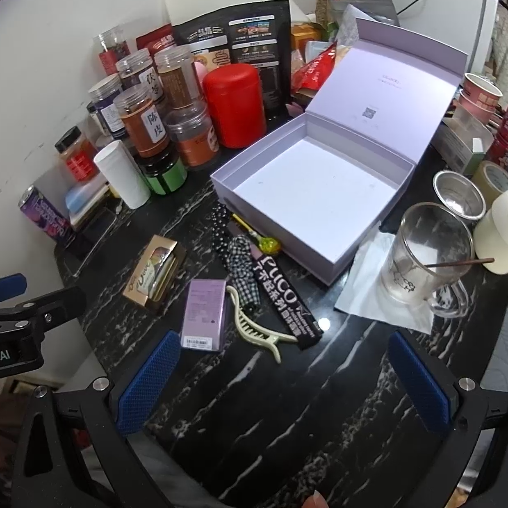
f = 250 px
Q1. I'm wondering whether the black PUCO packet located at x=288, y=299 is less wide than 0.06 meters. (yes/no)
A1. Yes.

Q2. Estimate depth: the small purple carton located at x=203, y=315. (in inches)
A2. Roughly 11.5 inches.

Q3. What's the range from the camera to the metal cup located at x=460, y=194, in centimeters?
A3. Roughly 34.2 centimeters.

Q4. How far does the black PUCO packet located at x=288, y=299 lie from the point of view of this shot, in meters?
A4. Roughly 0.283 meters.

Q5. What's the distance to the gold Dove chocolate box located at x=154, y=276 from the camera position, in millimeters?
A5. Roughly 300 millimeters.

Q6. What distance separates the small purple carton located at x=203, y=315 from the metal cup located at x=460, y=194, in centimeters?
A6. Roughly 43.5 centimeters.

